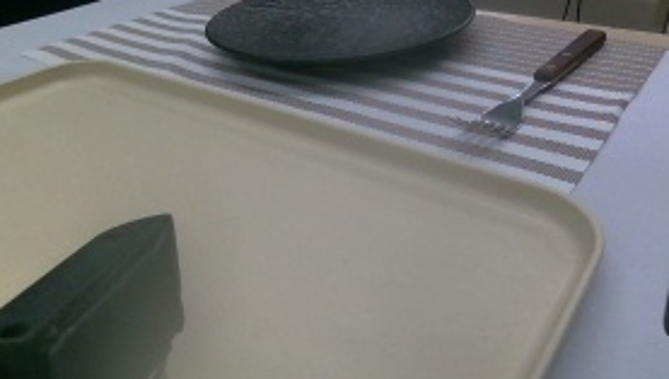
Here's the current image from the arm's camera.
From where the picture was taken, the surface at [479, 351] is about 6 inches away.
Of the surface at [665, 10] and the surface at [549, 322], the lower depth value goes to the surface at [549, 322].
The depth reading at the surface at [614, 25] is 54 inches.
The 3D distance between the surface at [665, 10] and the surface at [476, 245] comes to 56 inches.
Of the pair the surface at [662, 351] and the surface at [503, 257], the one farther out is the surface at [503, 257].
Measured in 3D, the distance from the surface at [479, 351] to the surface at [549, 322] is 1 inch.
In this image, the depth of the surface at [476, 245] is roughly 8 inches.
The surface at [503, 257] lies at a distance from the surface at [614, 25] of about 57 inches.
